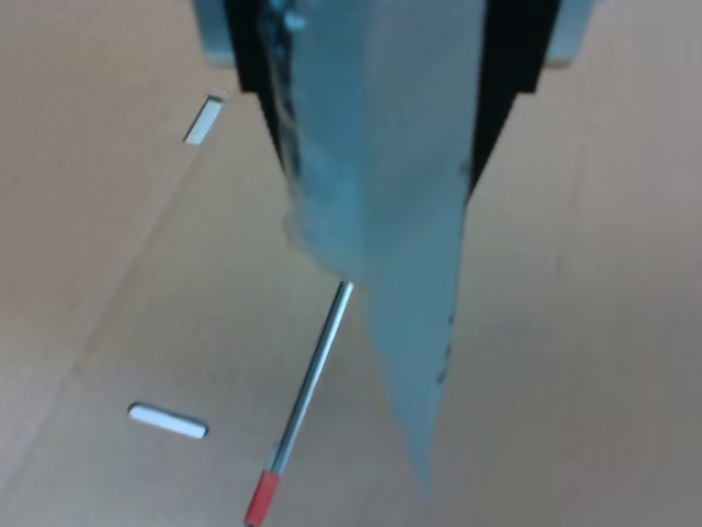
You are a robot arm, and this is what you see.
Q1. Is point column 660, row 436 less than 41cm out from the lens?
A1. yep

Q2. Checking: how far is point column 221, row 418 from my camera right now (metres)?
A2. From the lens, point column 221, row 418 is about 0.215m away.

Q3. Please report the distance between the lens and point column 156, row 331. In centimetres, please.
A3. Point column 156, row 331 sits 23.1cm from the camera.

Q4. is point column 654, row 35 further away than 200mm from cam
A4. yep

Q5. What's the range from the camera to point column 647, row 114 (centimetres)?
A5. The distance from the camera to point column 647, row 114 is 28.8cm.

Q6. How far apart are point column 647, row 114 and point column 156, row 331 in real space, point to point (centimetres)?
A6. Going straight from point column 647, row 114 to point column 156, row 331 covers 21.6cm.

